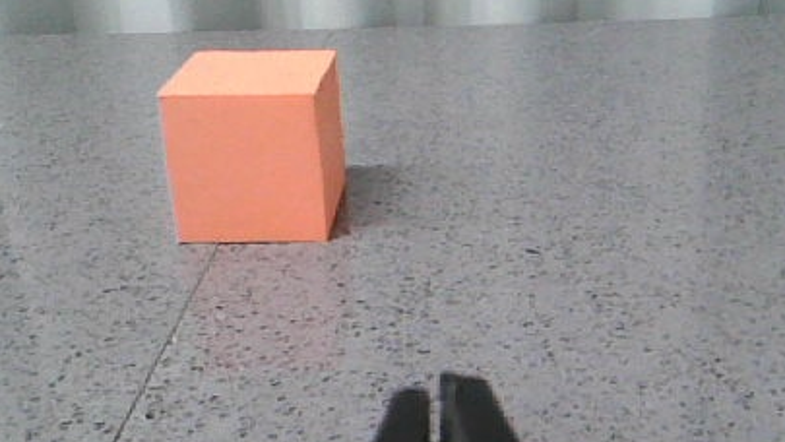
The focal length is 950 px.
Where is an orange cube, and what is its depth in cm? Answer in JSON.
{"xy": [252, 144], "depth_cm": 36.5}
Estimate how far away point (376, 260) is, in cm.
36.3
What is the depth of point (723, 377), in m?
0.287
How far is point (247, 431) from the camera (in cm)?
27.0
